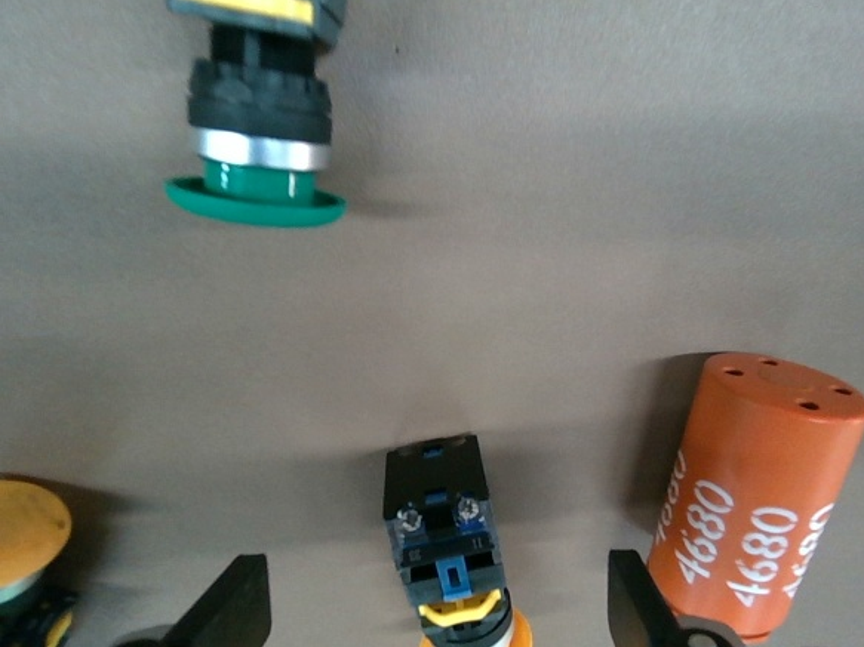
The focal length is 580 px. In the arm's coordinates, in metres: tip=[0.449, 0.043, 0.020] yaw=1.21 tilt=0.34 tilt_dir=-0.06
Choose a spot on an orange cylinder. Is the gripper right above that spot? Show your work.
Orange cylinder: pixel (775, 428)
Going straight down, the gripper lands at: (442, 563)
Gap right in the picture ~ 0.089 m
Gap up in the picture ~ 0.041 m
Picture right, in the arm's axes = (cos(yaw), sin(yaw)) = (cos(1.21), sin(1.21)) = (0.353, 0.936)
Picture up, in the arm's axes = (-sin(yaw), cos(yaw)) = (-0.936, 0.353)
Move = gap right * picture right + gap up * picture up = 0.089 * (0.353, 0.936) + 0.041 * (-0.936, 0.353) = (-0.007, 0.098) m
New position = tip + move = (0.449, 0.043) + (-0.007, 0.098) = (0.442, 0.141) m
Length of the move = sqrt((-0.007)**2 + 0.098**2) = 0.098 m
Lined up (within 0.02 m)? 0.098 >= 0.02, so no
